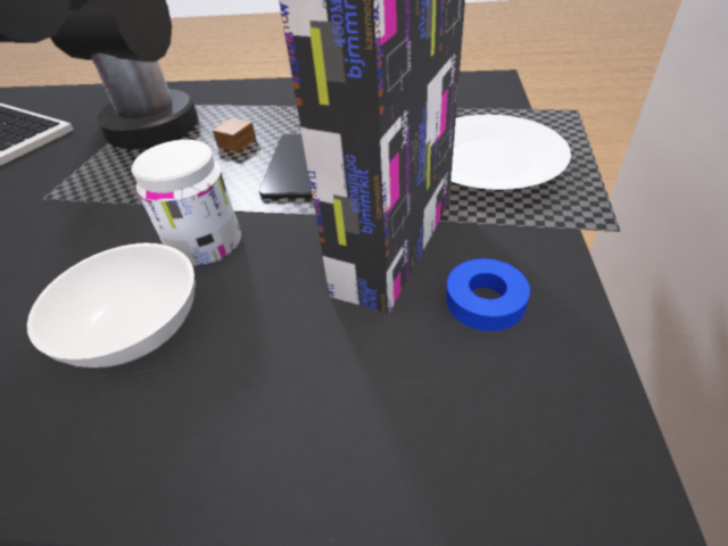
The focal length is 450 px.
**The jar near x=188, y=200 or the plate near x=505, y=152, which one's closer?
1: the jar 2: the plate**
1

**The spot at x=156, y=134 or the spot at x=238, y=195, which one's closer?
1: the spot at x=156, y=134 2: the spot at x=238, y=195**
2

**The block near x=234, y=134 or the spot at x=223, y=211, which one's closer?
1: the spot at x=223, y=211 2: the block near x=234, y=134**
1

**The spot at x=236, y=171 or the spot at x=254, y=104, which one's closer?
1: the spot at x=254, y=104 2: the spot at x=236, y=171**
2

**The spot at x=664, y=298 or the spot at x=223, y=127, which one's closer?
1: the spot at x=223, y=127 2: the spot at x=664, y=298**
1

